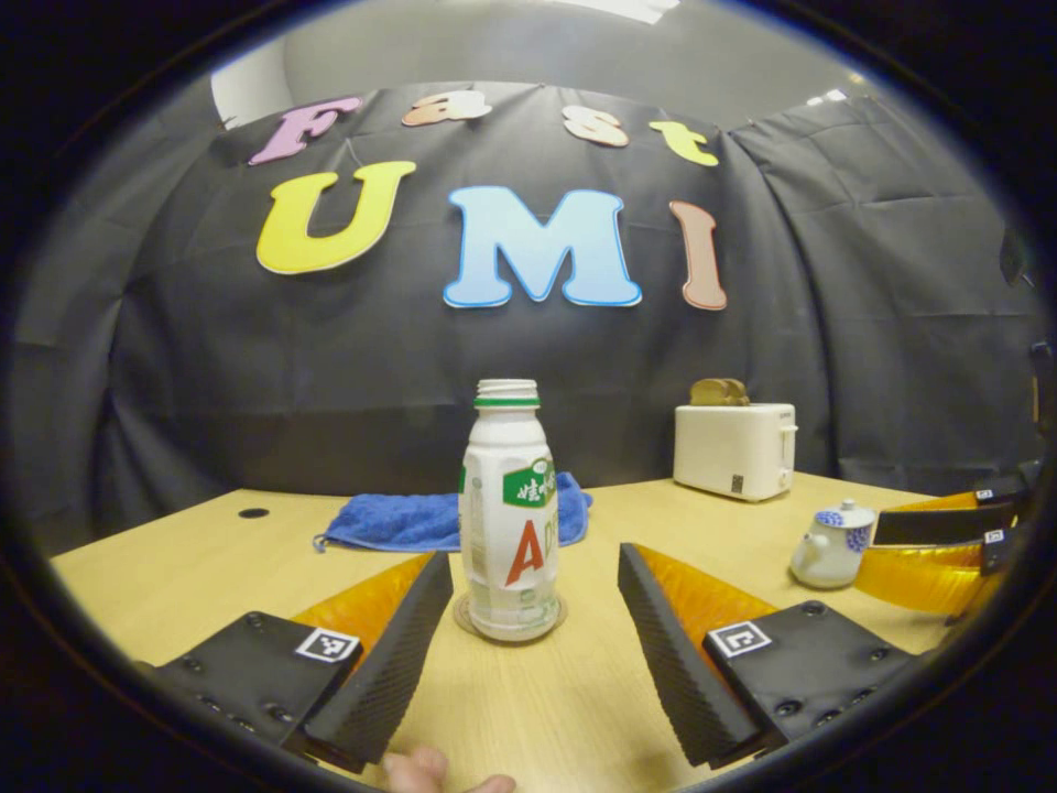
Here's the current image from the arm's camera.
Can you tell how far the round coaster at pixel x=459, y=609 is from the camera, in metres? Around 0.238 metres
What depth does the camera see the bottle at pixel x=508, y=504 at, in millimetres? Around 185 millimetres
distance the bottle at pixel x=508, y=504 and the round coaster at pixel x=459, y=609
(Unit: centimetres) Around 14.7 centimetres
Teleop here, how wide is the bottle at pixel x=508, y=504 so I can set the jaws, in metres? Around 0.058 metres
